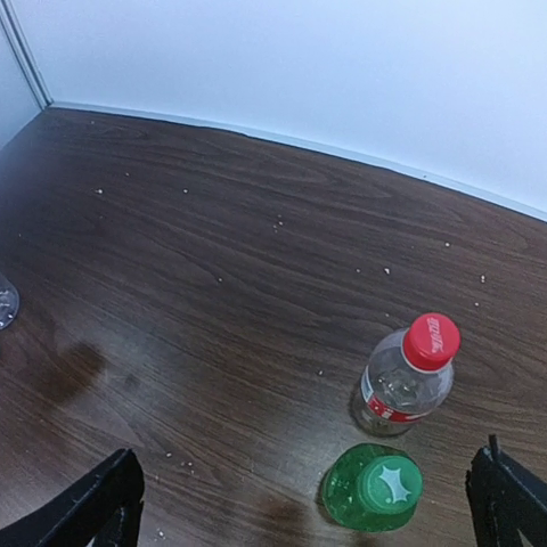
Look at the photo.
Question: Fingertips to the red-labelled bottle at (x=407, y=375), what's the distance?
Answer: Distance is 14.4 centimetres.

Question: Wrist camera view: which way, up or down, to aim the gripper at the green bottle at (x=372, y=484)?
Answer: Should be down.

Question: Could you work out how far sideways the hand must move to line up with the green bottle at (x=372, y=484)?
Answer: Maybe 3.2 centimetres right.

Question: The red cap at (x=433, y=336) within 7 centimetres of the fingers' ends?
Answer: No

Question: What's the camera's distance to the green bottle at (x=372, y=484)?
Answer: 16.1 centimetres.

